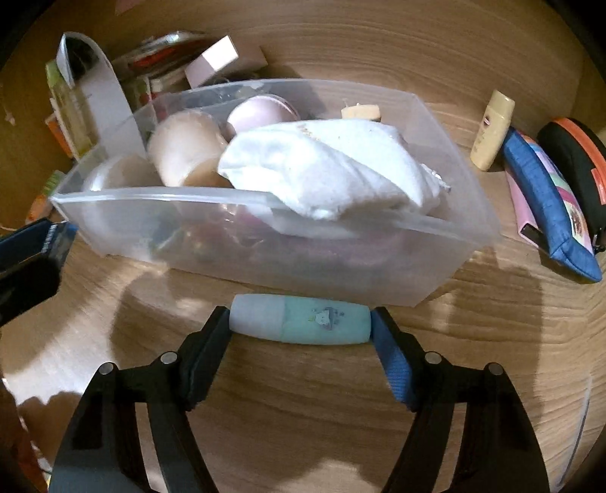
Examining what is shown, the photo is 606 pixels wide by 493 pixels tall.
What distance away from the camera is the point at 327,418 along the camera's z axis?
94 millimetres

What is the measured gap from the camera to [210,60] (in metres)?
0.175

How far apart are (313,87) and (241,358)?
20.6 cm

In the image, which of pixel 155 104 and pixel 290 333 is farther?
pixel 155 104

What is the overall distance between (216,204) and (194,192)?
0.033 ft

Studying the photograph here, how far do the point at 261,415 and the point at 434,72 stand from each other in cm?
34.7

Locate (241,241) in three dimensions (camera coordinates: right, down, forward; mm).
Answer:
(-25, -5, 97)

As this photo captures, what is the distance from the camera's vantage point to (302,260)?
100 mm

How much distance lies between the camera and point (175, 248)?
11.8 cm

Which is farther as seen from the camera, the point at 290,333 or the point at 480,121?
the point at 480,121

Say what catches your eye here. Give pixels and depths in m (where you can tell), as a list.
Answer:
- blue pouch (549, 201)
- black-orange case (583, 163)
- cream bottle (492, 129)
- mint-green tube (301, 324): 0.109 m

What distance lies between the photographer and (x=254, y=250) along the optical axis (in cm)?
10.1

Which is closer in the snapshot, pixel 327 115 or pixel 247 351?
pixel 247 351

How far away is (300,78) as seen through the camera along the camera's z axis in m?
0.236

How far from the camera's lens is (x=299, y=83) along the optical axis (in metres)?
0.161

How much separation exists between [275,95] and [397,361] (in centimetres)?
21.5

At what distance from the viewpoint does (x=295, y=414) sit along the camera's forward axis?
3.76 inches

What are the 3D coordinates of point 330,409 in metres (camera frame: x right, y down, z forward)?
(0.015, 0.077, 0.096)
